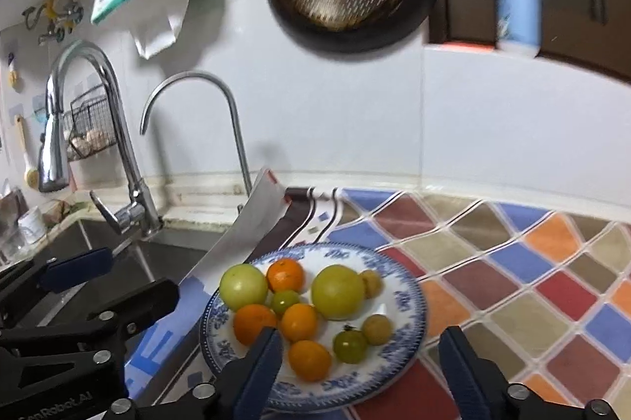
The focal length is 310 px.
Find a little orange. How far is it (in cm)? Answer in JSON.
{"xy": [300, 319], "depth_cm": 25.2}
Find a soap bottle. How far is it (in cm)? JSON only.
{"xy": [522, 41], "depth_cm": 28.6}
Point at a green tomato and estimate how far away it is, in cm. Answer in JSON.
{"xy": [349, 344], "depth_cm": 23.6}
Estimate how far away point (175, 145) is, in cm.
49.3
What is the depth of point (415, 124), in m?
0.384
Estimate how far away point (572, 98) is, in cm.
29.8
